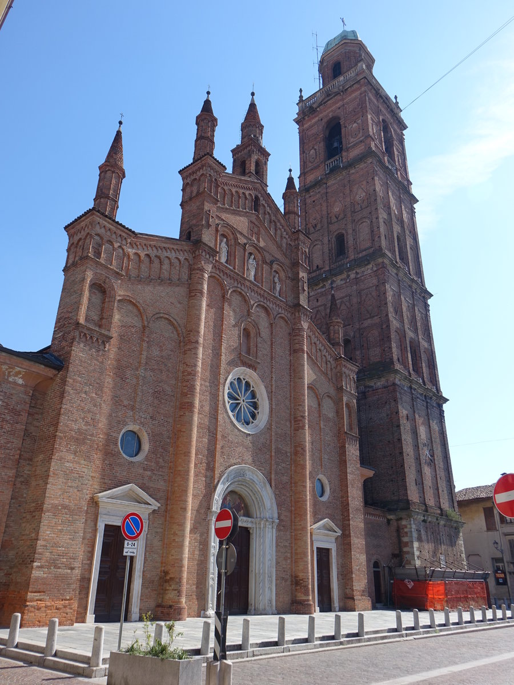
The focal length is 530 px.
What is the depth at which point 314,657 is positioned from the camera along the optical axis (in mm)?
10750

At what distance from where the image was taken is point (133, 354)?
1714cm

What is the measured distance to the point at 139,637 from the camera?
11.5 meters

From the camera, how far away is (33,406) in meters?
14.7

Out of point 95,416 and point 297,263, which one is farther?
point 297,263

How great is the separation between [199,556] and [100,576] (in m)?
3.40

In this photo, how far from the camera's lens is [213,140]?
22.2 metres

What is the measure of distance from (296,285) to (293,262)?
1291mm

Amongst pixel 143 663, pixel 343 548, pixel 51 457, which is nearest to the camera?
pixel 143 663

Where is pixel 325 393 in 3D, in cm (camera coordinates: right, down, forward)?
(329, 244, 2533)

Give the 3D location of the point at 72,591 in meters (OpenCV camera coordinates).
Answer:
(-4.61, 6.23, 13.16)

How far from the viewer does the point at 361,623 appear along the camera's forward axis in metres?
13.6

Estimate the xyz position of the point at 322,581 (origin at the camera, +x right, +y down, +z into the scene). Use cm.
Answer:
(270, 991, 2173)

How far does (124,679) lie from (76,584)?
23.2 feet

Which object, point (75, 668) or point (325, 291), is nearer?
point (75, 668)

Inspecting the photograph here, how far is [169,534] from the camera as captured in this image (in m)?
16.0

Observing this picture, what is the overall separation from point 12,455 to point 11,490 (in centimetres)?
87

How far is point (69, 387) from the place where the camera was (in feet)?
48.0

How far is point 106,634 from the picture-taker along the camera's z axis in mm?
11617

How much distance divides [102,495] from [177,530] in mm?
2695

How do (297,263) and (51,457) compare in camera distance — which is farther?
(297,263)

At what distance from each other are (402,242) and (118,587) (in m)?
31.3

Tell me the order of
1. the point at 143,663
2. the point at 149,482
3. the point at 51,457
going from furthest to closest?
the point at 149,482 → the point at 51,457 → the point at 143,663
